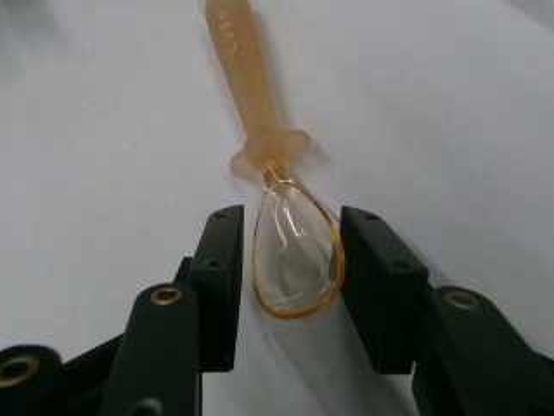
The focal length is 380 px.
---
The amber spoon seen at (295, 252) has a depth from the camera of 9.4 cm.
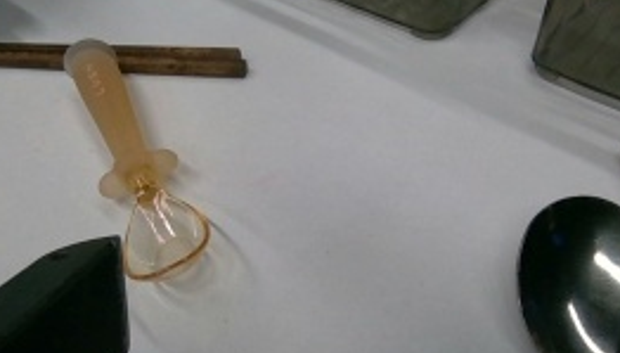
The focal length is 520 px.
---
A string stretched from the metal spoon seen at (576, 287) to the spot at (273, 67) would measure 14.5 cm.
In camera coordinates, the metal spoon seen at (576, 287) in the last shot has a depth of 12.3 cm.
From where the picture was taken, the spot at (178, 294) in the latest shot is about 14.8 cm away.
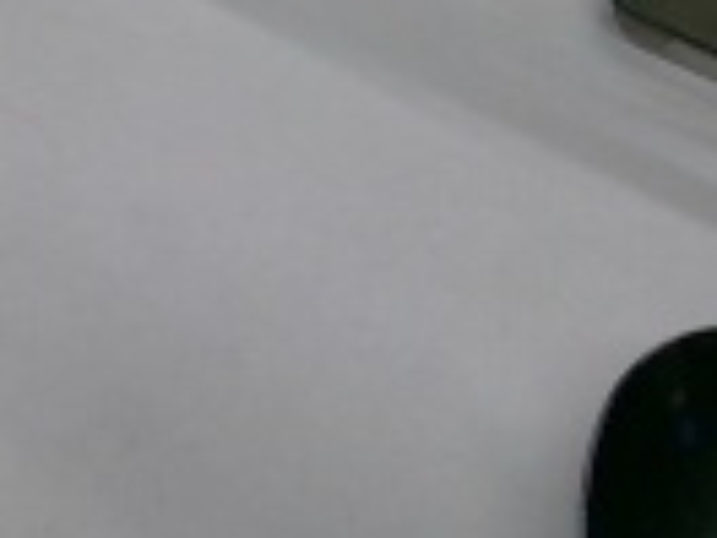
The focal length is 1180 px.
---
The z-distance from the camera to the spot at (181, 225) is 17.3 cm.
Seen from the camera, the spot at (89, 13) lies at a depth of 20.5 cm.
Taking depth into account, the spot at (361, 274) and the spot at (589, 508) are 4.9 cm apart.
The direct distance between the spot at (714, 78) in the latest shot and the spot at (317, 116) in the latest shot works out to 6.4 cm.
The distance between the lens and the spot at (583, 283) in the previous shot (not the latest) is 12.3 cm.
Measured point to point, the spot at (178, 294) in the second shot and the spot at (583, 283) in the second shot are 10.9 cm apart.
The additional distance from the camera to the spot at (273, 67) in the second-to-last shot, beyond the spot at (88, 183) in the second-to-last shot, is 3.7 cm.
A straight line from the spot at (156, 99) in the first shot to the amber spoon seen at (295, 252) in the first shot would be 9.2 cm long.
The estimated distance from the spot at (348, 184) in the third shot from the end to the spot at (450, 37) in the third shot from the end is 6.5 cm.
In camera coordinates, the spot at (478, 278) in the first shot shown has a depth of 10.4 cm.
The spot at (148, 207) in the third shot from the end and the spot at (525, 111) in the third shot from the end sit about 12.5 cm from each other.
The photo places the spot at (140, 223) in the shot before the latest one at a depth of 16.5 cm.
